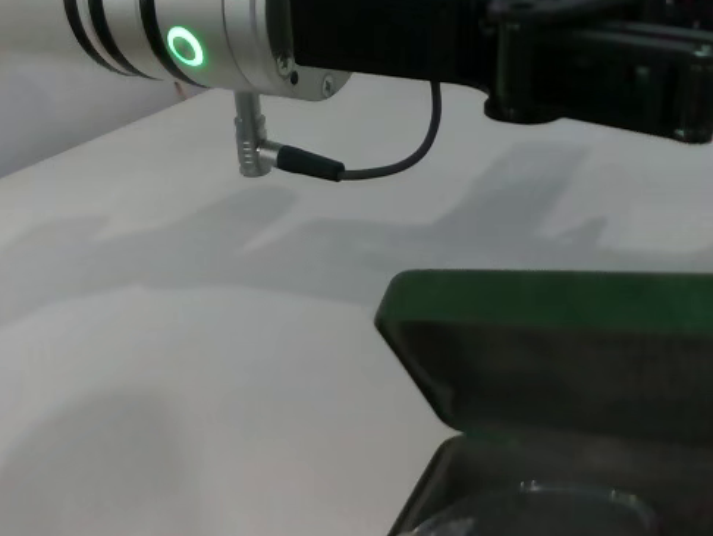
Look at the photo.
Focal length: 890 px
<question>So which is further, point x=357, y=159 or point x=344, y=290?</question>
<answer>Point x=357, y=159</answer>
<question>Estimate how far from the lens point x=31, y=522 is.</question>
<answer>364mm</answer>
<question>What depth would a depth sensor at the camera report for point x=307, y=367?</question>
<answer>404mm</answer>
